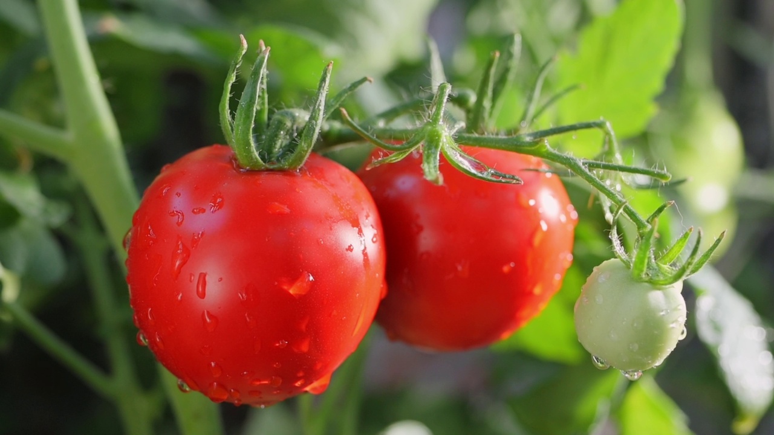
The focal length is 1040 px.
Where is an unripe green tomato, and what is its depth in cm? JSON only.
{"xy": [629, 318], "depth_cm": 24.7}
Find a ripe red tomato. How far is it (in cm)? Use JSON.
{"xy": [254, 273], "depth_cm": 25.0}
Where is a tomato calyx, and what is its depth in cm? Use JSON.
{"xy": [279, 128], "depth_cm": 26.7}
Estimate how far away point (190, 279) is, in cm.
25.2
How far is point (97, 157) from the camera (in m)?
0.318
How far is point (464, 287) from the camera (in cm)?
28.7
